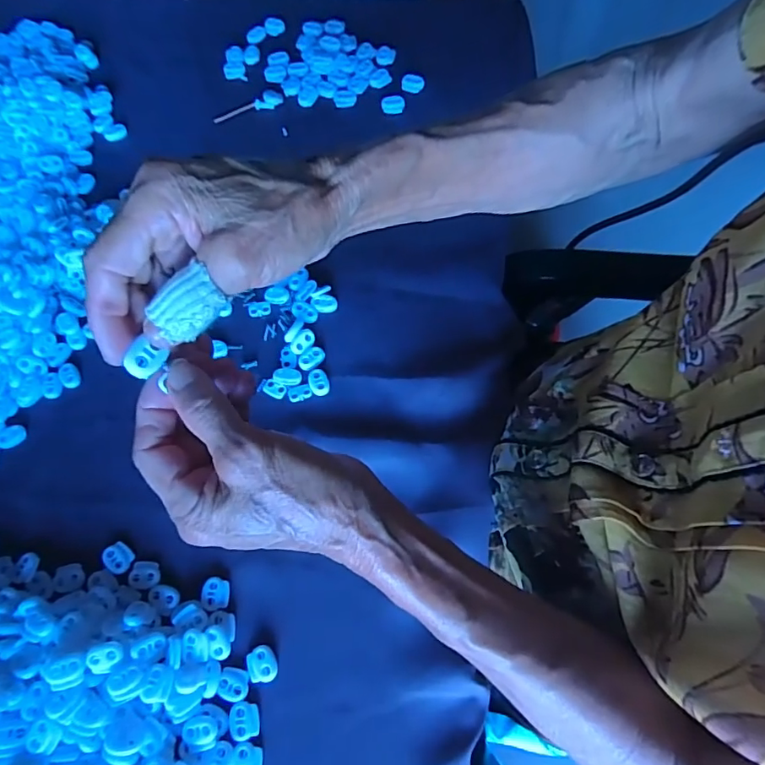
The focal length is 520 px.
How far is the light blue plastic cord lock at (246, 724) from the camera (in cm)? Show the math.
Edge pixels: (245, 700), (244, 741)
Real size ≈ 2.6 cm
Size in the image = √((245 - 244)² + (741 - 700)²) = 41 px
Distance = focal length × real size / size in the image = 520 × 2.6 / 41 = 33.0 cm
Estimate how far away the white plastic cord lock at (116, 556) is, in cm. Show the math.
Edge pixels: (129, 547), (106, 570)
Real size ≈ 2.3 cm
Size in the image = √((129 - 106)² + (570 - 547)²) = 33 px
Distance = focal length × real size / size in the image = 520 × 2.3 / 33 = 36.2 cm
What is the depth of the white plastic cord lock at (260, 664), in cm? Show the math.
Edge pixels: (262, 645), (262, 684)
Real size ≈ 2.5 cm
Size in the image = 684 - 645 = 39 px
Distance = focal length × real size / size in the image = 520 × 2.5 / 39 = 33.3 cm
